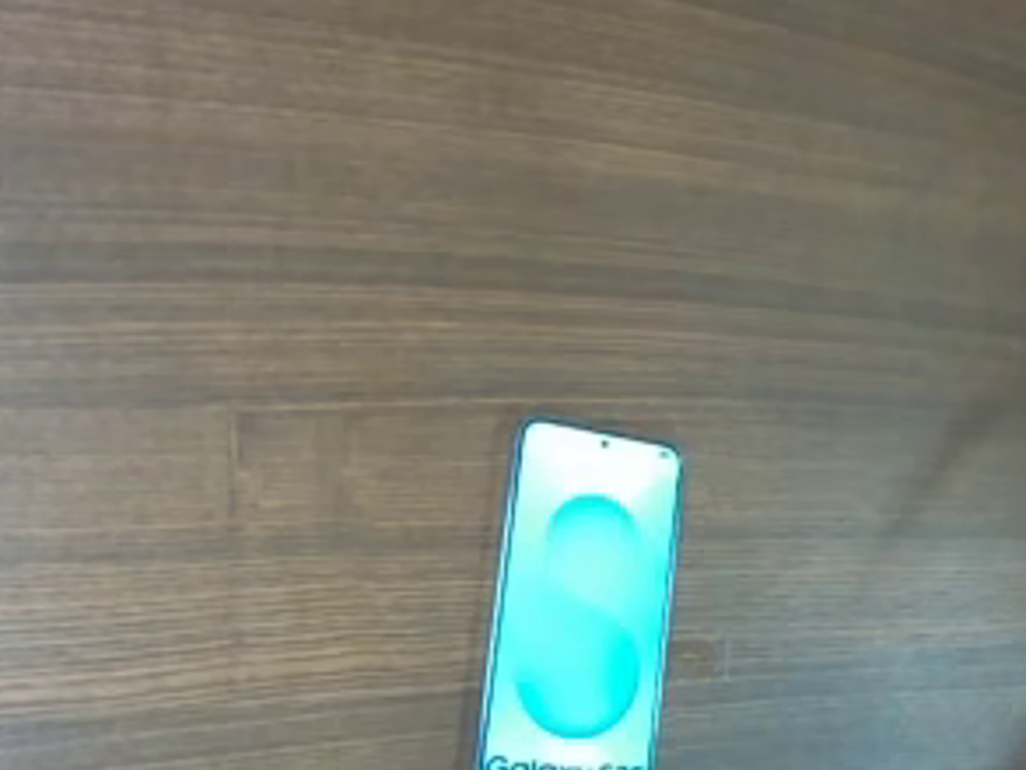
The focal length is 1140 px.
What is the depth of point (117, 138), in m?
0.387
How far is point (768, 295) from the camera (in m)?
0.499
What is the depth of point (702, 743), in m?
0.464
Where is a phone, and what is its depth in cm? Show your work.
Pixel: (593, 505)
Opposite edges: (496, 607), (666, 628)
Size in the image = √((666 − 496)² + (628 − 607)²) = 171 px
Actual size ≈ 6.9 cm
Distance from the camera = focal length × actual size / size in the image = 1140 × 6.9 / 171 = 46.0 cm
